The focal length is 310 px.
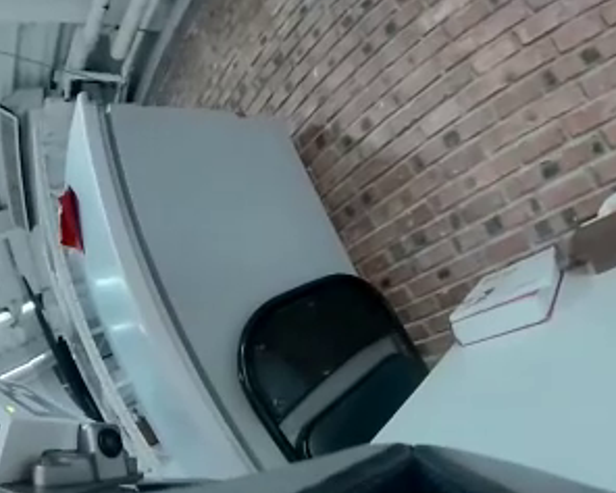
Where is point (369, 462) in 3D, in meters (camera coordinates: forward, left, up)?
(0.088, -0.016, -0.071)

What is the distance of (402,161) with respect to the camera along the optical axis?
2.674 feet

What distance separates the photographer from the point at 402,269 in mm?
872

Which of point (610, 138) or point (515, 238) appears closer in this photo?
point (610, 138)

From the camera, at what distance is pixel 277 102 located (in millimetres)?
1118

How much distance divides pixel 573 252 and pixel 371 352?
0.538 metres

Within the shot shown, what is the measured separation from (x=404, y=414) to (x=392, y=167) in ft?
2.151

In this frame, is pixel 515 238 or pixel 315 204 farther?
pixel 315 204

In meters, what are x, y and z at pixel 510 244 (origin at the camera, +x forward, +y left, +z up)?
(0.639, -0.472, 0.016)

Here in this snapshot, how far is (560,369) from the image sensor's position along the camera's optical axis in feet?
0.820

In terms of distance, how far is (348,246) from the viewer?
999 mm

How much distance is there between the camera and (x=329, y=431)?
0.552 metres

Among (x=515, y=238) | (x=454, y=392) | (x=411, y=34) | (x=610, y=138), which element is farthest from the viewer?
(x=411, y=34)

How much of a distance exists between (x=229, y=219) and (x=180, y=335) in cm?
27.8

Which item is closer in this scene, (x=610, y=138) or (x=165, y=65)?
(x=610, y=138)

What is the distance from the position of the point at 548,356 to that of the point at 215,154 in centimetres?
79.7

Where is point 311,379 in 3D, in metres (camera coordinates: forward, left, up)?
(0.593, 0.003, -0.259)

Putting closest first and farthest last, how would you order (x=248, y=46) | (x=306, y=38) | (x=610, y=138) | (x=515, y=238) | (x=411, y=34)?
(x=610, y=138)
(x=515, y=238)
(x=411, y=34)
(x=306, y=38)
(x=248, y=46)

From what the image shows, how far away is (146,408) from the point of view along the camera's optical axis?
80.6 cm

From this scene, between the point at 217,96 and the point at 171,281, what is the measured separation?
1.070 metres

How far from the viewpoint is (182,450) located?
69.9 cm

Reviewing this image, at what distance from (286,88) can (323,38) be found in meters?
0.212

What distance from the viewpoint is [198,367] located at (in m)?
0.547
